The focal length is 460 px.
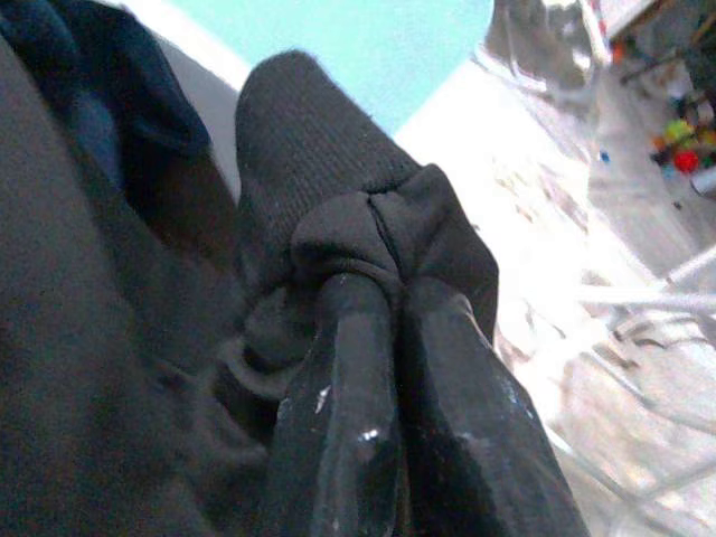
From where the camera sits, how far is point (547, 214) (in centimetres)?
114.4

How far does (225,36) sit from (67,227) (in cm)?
14.9

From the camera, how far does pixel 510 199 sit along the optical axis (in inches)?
42.66

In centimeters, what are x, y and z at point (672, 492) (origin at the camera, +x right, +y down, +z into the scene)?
(66.1, 46.5, 95.6)

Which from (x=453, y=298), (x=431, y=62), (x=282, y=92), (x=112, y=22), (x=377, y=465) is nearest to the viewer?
(x=377, y=465)

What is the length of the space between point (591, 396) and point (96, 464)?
1052 millimetres

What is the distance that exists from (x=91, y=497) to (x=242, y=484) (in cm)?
2.7

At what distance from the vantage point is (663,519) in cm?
91.7

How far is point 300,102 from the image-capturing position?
3.90 inches

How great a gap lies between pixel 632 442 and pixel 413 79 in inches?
39.96

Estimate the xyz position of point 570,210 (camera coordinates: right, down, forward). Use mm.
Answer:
(558, -162, 1202)

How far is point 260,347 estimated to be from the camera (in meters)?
0.10

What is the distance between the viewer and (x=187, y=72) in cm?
17.2

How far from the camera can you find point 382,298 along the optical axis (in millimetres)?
73

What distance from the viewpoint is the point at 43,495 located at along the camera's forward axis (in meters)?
0.07

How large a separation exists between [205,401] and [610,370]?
1095 mm

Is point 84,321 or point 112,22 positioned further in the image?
point 112,22

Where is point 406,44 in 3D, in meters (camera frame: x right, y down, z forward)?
(0.023, -0.114, 0.226)

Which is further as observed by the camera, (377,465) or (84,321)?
(84,321)

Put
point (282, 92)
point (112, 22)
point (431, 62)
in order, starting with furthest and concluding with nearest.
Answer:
point (431, 62) > point (112, 22) > point (282, 92)

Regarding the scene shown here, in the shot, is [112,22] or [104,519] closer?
[104,519]

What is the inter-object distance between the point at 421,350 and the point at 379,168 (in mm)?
41

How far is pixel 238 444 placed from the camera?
0.10m
